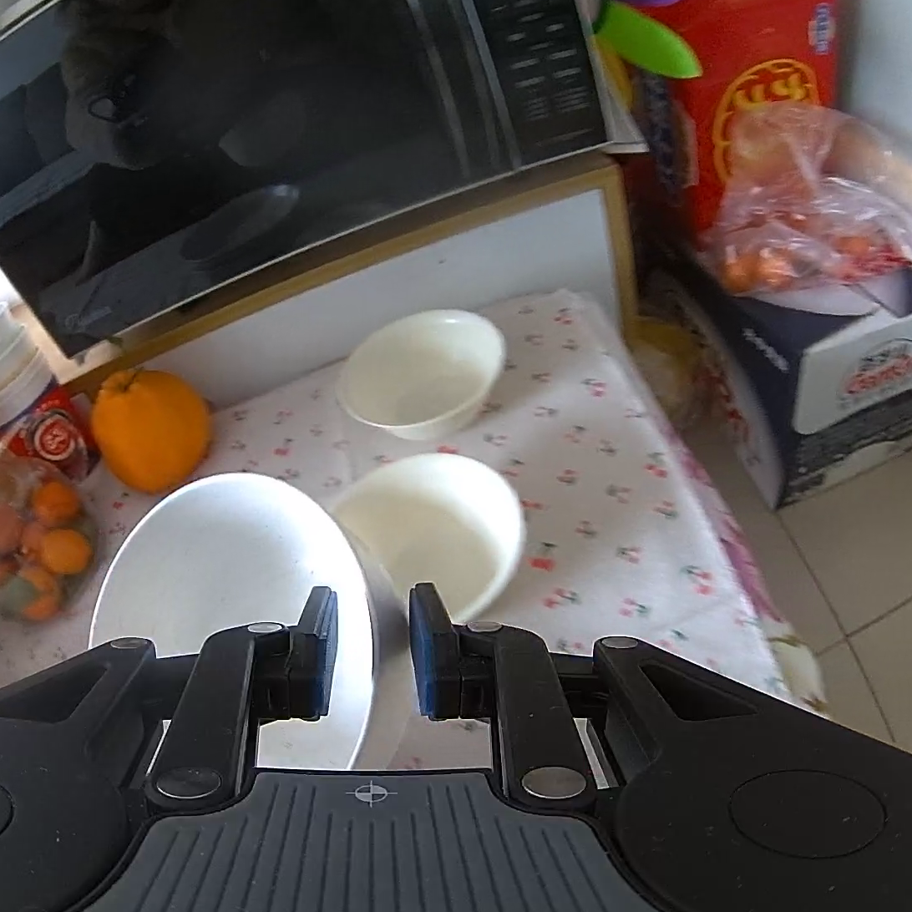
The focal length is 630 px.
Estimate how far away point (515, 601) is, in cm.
32.5
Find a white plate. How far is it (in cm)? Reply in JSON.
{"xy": [234, 550], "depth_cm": 19.2}
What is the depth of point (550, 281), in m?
0.509
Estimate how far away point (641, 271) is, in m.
0.752
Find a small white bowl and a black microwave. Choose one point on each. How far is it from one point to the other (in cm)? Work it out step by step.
Small white bowl: pixel (423, 377), depth ≈ 46.1 cm
Black microwave: pixel (326, 56), depth ≈ 33.5 cm
Offset across the image ≈ 20.4 cm
Depth offset = 46.1 - 33.5 = 12.6 cm
Total distance = √(offset across the image² + depth offset²) = √(20.4² + 12.6²) = 24.0 cm
